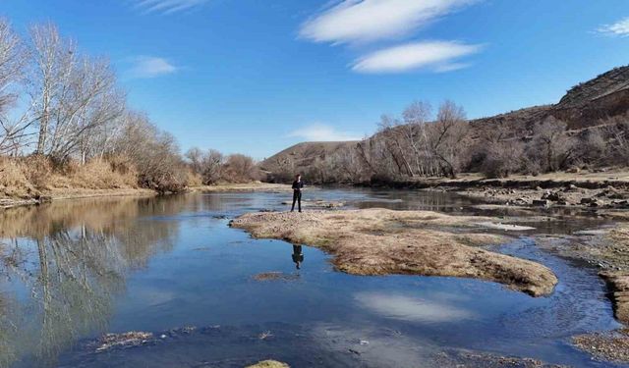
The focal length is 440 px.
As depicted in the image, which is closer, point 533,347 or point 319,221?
point 533,347

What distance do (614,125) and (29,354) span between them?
90.3 metres

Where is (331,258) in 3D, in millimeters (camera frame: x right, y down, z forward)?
(609, 2645, 15625)

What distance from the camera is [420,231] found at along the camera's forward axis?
68.7 ft

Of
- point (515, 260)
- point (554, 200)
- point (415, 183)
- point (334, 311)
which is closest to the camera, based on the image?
point (334, 311)

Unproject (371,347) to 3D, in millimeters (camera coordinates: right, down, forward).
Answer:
(995, 2890, 7770)

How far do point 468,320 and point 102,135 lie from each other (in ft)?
204

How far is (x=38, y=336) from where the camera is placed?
8.26 meters

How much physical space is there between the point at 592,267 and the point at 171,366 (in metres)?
13.2

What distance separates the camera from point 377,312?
980 cm

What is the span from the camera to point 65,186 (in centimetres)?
4925

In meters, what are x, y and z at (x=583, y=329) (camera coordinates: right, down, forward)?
(5.35, 2.90, 8.79)

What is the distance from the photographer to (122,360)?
7141 millimetres

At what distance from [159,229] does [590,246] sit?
66.3 feet

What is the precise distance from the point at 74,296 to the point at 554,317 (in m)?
11.2

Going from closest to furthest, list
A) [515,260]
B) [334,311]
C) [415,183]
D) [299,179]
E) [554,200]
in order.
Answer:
[334,311]
[515,260]
[299,179]
[554,200]
[415,183]

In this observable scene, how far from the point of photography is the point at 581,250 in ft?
54.6

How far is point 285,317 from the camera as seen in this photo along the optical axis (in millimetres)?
9383

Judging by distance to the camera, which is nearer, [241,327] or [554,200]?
[241,327]

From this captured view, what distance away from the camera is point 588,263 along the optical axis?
1456 centimetres

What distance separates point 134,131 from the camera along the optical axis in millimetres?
66812

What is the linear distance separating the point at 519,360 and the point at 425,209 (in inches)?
1171

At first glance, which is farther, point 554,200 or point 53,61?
point 53,61
